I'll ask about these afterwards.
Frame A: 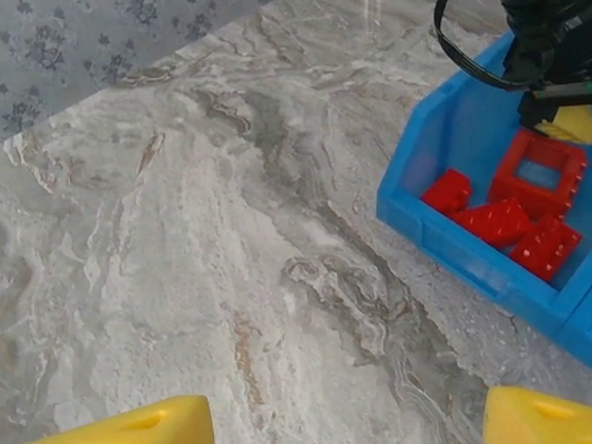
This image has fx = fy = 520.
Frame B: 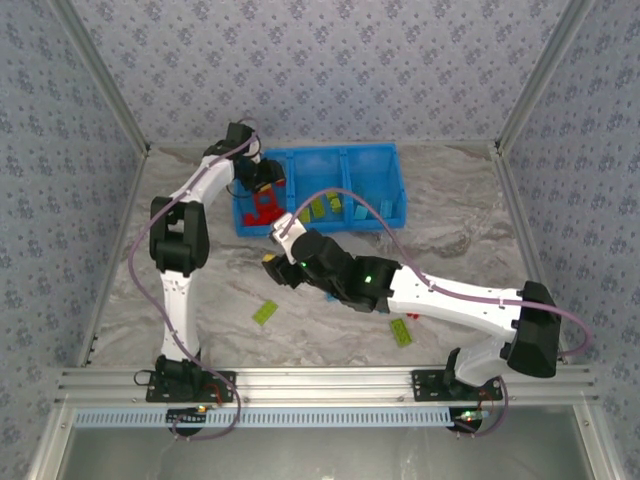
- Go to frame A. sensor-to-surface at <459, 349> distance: 35.1 cm
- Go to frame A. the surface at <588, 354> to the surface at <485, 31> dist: 40.1 cm
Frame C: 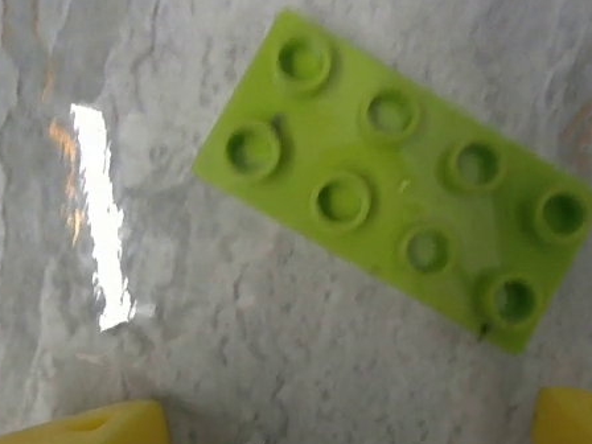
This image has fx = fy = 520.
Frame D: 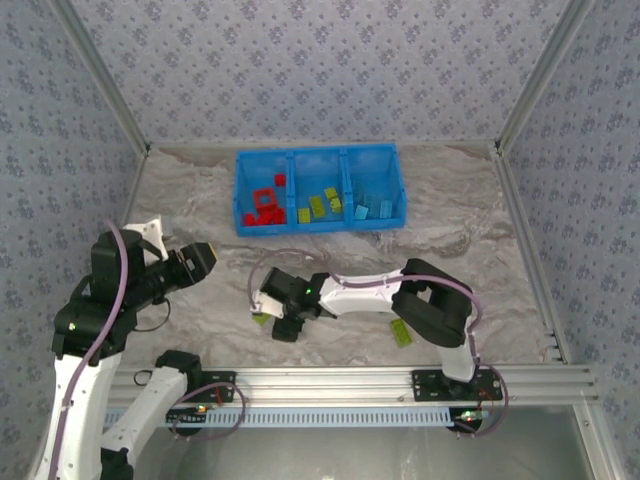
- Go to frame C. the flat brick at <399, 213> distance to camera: 8.4 cm
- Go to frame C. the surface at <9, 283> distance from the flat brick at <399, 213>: 7.0 cm
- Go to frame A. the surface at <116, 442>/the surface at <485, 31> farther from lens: The surface at <485, 31>
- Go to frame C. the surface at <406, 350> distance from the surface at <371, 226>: 2.6 cm
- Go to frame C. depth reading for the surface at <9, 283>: 9.6 cm
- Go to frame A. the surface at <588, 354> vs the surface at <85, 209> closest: The surface at <588, 354>
